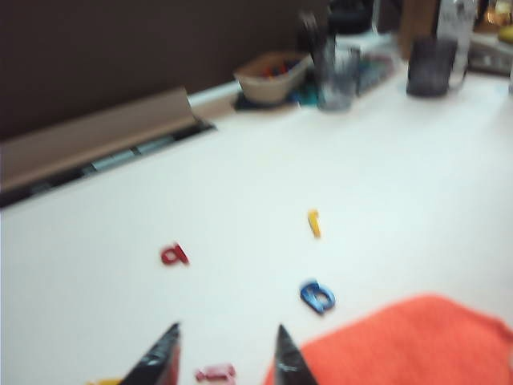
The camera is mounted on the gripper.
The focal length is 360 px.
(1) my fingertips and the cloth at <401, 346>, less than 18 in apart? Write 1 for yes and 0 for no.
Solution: 1
